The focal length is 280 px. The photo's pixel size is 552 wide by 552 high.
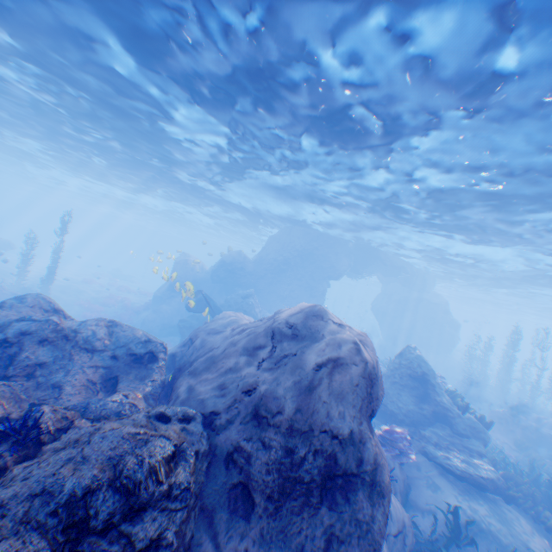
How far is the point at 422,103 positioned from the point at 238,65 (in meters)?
6.12

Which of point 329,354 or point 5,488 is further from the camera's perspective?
point 329,354

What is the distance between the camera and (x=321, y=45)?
7.69 metres

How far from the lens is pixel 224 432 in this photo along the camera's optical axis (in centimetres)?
436

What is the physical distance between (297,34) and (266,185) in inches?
488

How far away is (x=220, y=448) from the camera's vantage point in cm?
420

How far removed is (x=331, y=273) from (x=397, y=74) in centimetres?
2304

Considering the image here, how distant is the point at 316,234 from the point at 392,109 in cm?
2015

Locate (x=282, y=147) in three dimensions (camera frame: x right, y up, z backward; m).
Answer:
(0.33, 6.45, -13.90)

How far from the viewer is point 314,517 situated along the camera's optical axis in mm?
3756

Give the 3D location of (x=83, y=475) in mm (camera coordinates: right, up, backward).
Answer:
(-1887, -1954, -2701)

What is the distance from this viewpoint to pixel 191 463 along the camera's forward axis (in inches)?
126

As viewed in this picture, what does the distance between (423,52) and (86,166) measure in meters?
32.0

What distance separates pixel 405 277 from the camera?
33438 mm

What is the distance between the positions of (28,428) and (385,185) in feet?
52.8

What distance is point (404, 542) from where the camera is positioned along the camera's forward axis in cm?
673

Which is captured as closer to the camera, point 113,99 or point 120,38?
point 120,38

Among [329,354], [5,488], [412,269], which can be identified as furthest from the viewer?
[412,269]

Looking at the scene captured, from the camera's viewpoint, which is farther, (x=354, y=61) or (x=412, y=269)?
(x=412, y=269)

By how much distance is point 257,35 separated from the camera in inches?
312

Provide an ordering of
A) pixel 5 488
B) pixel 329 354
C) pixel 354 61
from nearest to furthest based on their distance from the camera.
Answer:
pixel 5 488 < pixel 329 354 < pixel 354 61

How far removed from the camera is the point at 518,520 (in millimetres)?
9016

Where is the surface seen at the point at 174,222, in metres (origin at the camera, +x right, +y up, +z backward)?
(-19.77, 10.35, -53.84)
